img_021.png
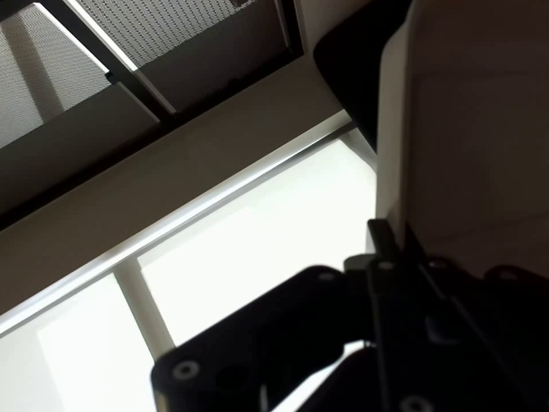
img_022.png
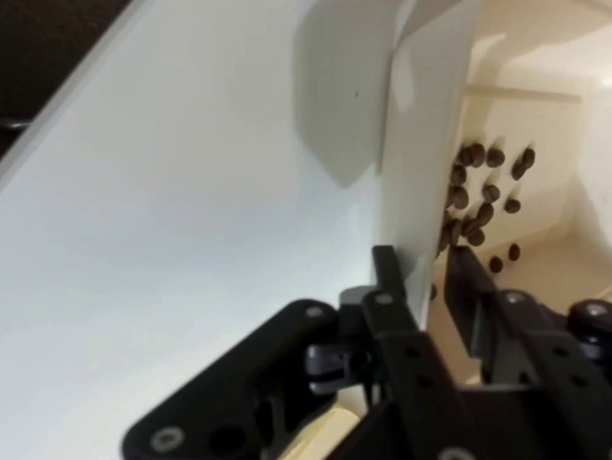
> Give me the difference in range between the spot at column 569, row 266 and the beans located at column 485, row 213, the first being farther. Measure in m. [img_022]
0.05 m
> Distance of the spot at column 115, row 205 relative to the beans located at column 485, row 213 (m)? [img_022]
0.17 m
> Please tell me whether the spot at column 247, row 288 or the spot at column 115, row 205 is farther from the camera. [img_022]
the spot at column 247, row 288
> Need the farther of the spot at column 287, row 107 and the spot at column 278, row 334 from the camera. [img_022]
the spot at column 287, row 107
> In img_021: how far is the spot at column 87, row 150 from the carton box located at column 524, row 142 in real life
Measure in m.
1.35 m
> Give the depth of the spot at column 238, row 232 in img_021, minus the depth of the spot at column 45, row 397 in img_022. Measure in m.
1.24 m
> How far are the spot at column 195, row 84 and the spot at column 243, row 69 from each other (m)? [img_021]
0.17 m
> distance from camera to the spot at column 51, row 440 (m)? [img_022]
0.13 m
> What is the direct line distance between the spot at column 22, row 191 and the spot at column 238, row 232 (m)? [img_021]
0.68 m
